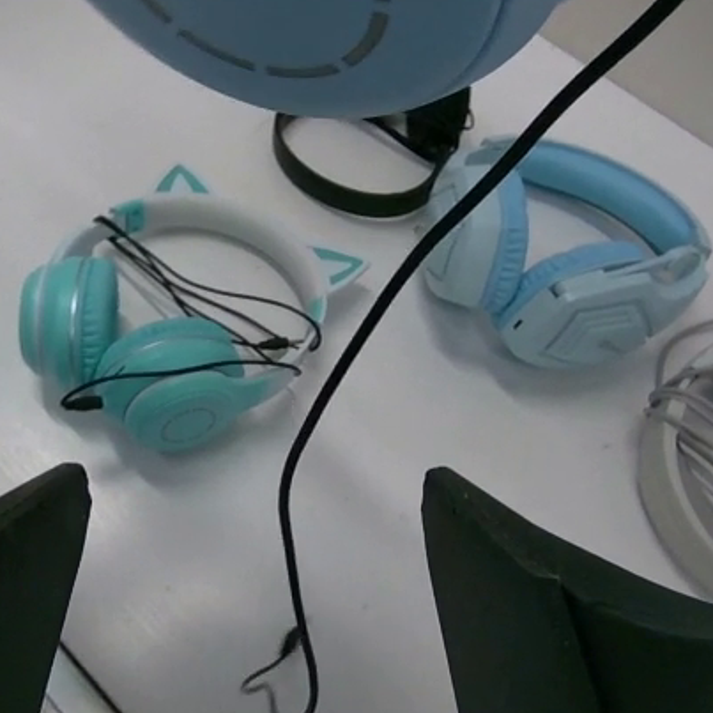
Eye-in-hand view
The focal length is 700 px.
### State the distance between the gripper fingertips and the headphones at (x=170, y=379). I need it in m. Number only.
0.239

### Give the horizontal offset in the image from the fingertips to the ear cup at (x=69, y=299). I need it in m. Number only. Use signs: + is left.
0.115

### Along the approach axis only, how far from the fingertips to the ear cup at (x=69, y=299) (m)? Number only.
0.213

